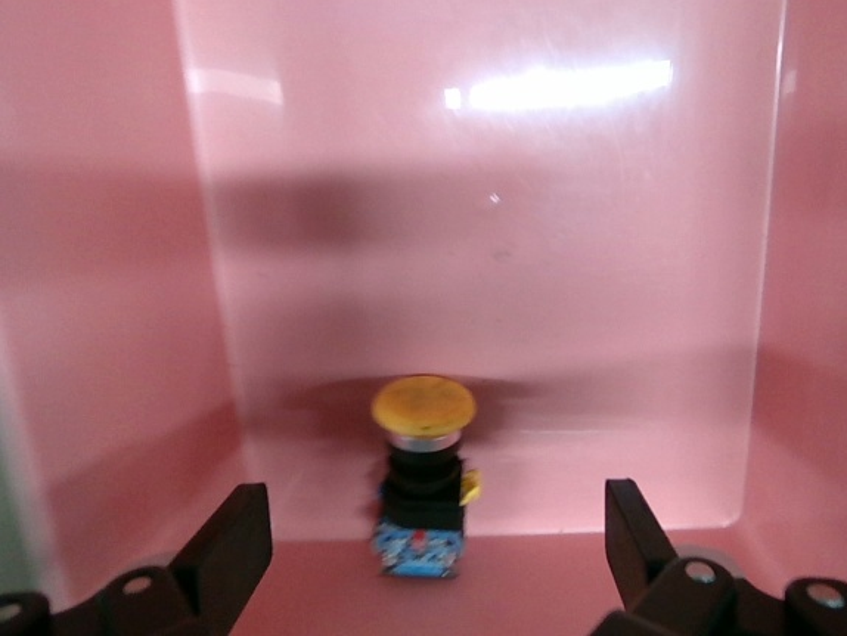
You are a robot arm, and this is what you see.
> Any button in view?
yes
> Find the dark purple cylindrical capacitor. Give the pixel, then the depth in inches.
no dark purple cylindrical capacitor visible
